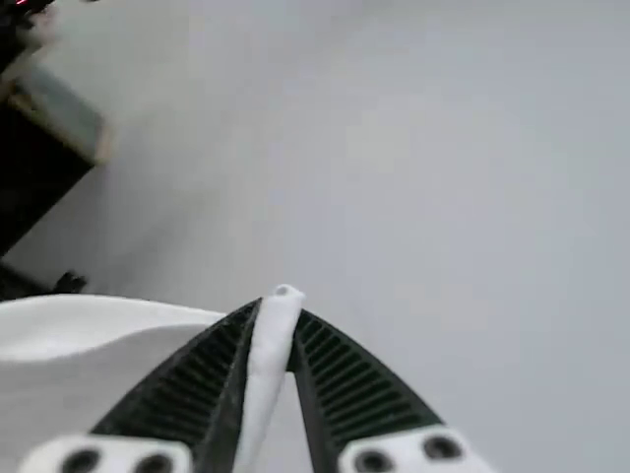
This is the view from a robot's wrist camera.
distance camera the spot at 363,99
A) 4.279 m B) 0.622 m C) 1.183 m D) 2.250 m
B) 0.622 m

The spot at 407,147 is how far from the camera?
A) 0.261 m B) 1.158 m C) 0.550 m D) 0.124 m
C) 0.550 m

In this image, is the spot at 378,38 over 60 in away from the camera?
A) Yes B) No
B) No

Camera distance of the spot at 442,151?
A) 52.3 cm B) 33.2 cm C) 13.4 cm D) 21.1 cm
A) 52.3 cm

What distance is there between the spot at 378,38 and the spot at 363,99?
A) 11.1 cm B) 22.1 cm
A) 11.1 cm

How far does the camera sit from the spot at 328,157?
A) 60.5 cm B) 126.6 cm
A) 60.5 cm

